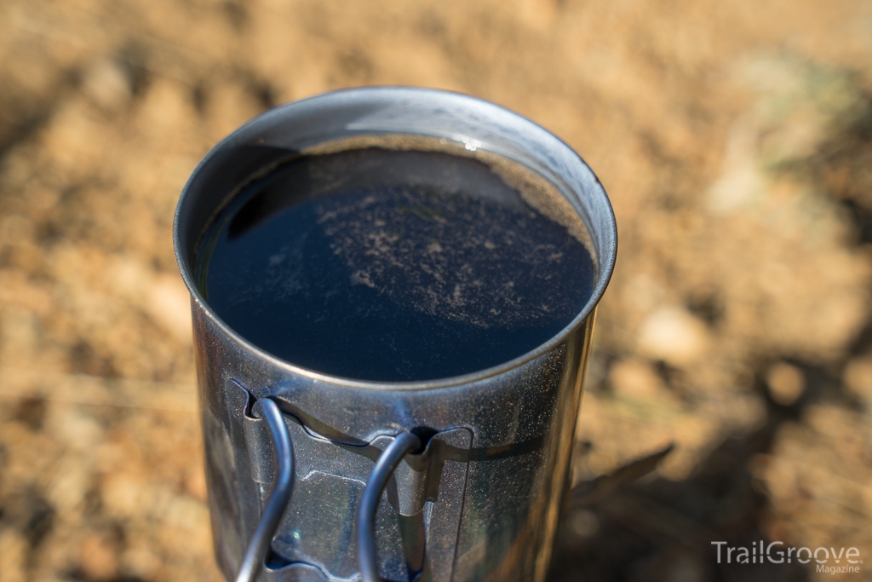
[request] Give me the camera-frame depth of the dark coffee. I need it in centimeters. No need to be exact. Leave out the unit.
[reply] 26
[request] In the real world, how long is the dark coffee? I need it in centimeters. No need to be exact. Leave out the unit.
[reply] 9
